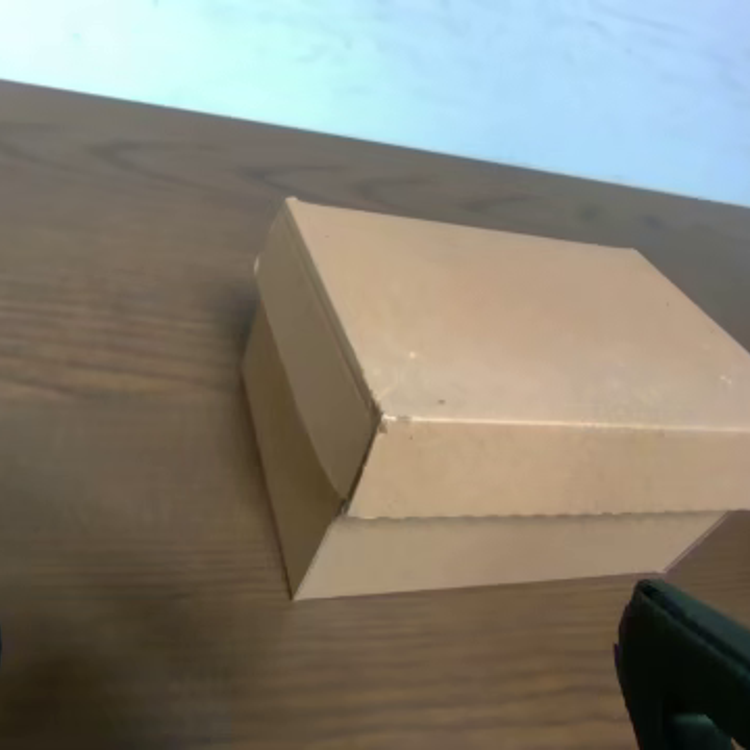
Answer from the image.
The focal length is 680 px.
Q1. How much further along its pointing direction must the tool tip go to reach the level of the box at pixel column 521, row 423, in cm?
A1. 10.9 centimetres

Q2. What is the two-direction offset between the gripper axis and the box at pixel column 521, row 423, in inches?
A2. Right: 2.7 inches, down: 1.3 inches

